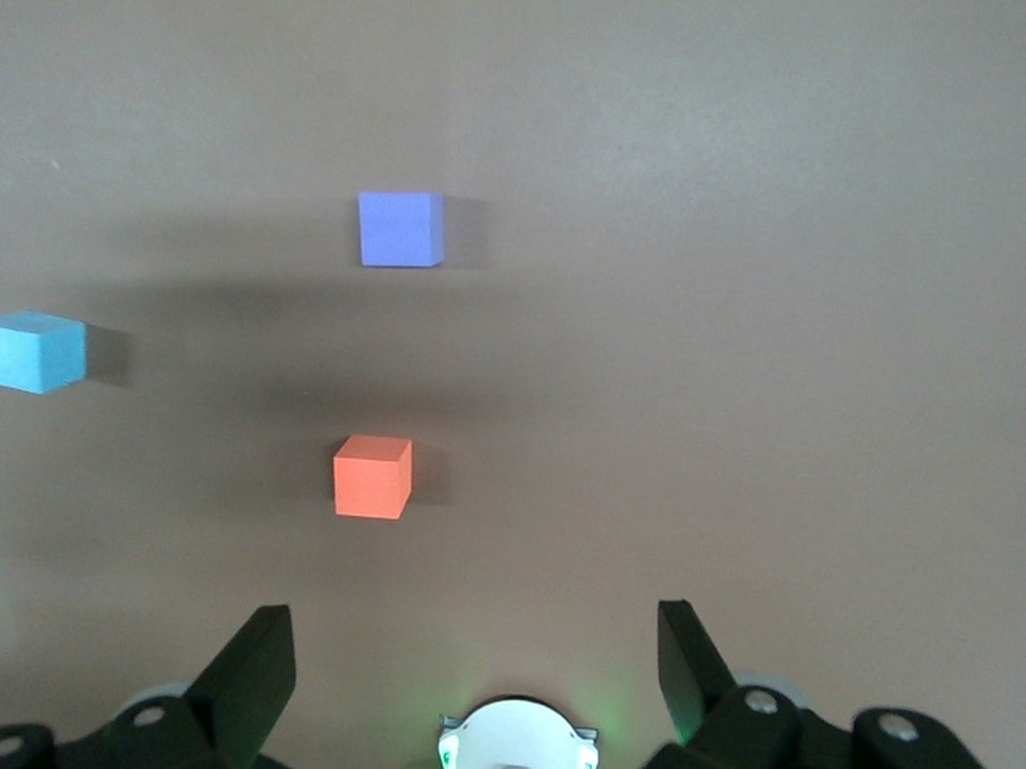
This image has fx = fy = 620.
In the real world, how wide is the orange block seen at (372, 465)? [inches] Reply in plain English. The width across the orange block seen at (372, 465) works out to 2.9 in.
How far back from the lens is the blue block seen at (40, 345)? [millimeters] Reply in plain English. In camera coordinates, the blue block seen at (40, 345) has a depth of 569 mm.
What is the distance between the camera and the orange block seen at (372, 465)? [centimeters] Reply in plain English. The z-distance from the camera to the orange block seen at (372, 465) is 58.2 cm.
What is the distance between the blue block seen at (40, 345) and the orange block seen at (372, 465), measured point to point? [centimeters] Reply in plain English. The blue block seen at (40, 345) and the orange block seen at (372, 465) sit about 32.6 cm from each other.
